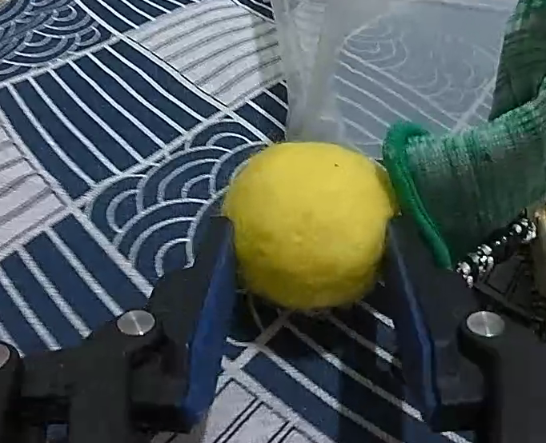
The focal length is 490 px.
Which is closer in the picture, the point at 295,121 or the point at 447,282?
the point at 447,282

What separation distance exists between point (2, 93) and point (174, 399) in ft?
0.534

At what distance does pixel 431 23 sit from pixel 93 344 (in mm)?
119

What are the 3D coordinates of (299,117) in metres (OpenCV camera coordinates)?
(0.009, -0.035, 0.164)

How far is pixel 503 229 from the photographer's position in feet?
0.399

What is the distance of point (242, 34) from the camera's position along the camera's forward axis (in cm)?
22.9

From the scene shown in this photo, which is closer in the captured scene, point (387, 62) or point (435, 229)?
point (435, 229)

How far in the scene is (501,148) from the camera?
0.366ft

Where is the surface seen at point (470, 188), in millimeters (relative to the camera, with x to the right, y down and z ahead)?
(49, -7, 117)

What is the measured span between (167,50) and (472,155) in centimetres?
15.1

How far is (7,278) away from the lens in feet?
0.439

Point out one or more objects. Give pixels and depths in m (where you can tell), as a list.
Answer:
- yellow felt ball [307,225]: 0.112 m
- blue patterned bedspread [56,150]: 0.167 m
- clear plastic box [472,37]
- green knitted sock [543,102]: 0.105 m

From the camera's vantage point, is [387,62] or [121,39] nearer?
[387,62]

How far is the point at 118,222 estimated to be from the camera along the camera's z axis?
0.502 ft

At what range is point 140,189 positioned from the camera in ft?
0.532

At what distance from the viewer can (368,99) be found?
15.1 cm

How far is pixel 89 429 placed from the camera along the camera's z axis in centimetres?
6.3

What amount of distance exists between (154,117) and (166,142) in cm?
1.5
